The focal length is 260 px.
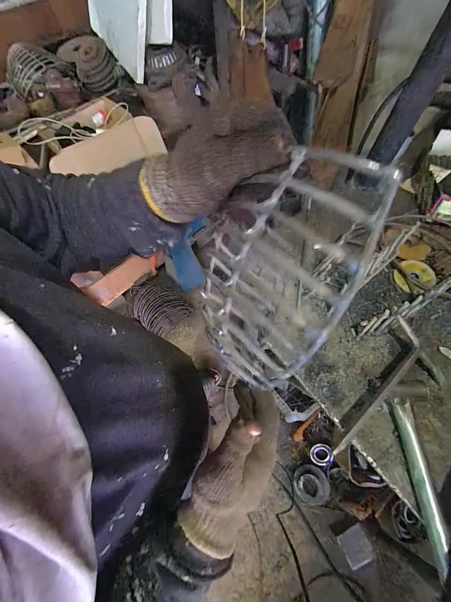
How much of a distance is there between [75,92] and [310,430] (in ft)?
5.68

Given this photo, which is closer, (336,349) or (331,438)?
(336,349)

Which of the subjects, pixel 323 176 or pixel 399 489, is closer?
pixel 323 176

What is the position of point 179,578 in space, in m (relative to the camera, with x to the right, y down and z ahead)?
(-0.041, 0.245, 0.226)

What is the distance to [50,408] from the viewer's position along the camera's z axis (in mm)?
157

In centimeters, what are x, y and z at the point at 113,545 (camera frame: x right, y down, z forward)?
(-10.9, 23.6, 24.8)

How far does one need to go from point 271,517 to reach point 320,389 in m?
0.96

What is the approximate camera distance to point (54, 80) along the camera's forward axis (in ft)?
3.47

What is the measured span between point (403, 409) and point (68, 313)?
0.43 m

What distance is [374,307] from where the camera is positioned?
45.7 cm

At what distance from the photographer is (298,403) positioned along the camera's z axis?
102.9 centimetres

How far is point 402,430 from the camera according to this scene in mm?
352

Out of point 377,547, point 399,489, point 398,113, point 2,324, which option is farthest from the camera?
point 377,547

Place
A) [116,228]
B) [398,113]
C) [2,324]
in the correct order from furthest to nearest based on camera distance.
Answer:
[398,113] → [116,228] → [2,324]

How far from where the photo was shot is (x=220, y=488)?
0.749 feet

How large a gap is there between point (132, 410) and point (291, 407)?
92.0cm

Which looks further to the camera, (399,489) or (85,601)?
(399,489)

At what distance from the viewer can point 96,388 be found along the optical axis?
216 mm

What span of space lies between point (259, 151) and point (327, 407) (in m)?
0.35

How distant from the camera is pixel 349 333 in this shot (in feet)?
1.43

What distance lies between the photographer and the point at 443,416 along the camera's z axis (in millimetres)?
373

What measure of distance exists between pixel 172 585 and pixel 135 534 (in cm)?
6.0

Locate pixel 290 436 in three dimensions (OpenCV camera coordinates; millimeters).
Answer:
(282, 587, 1112)
